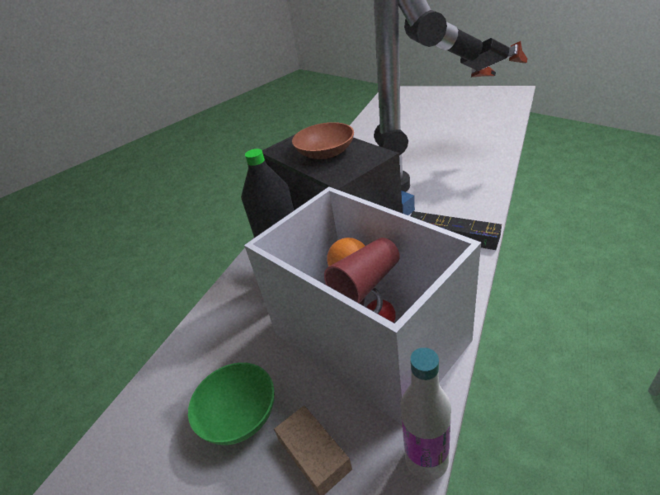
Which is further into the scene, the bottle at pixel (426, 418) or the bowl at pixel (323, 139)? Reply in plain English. Between the bottle at pixel (426, 418) and the bowl at pixel (323, 139), the greater distance from the camera belongs to the bowl.
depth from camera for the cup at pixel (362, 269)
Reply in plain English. The cup at pixel (362, 269) sits 643 mm from the camera.
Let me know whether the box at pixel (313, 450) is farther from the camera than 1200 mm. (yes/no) No.
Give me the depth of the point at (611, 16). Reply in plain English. The picture puts the point at (611, 16) at a depth of 2263 mm.
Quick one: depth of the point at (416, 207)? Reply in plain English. The point at (416, 207) appears at a camera distance of 1077 mm.
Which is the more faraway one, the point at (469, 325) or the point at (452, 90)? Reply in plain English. Of the point at (469, 325) and the point at (452, 90), the more remote from the camera is the point at (452, 90).
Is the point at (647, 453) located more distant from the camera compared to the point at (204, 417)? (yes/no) Yes.
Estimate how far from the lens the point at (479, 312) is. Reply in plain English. Relative to the camera, the point at (479, 312) sits at a depth of 792 mm.
